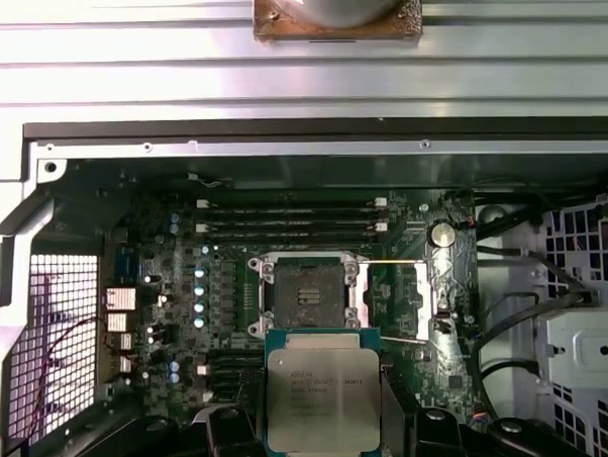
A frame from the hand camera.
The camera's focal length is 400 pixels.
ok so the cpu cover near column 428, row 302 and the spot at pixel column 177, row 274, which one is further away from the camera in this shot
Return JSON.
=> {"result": "spot at pixel column 177, row 274"}
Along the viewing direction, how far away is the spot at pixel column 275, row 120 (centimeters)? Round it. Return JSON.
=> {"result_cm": 20}
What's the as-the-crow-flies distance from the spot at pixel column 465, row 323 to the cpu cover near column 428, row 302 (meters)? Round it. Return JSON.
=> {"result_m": 0.07}
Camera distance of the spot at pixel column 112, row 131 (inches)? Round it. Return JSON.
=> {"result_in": 8}
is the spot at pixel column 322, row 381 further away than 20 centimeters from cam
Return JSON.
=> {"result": false}
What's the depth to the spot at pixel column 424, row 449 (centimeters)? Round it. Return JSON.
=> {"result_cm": 9}
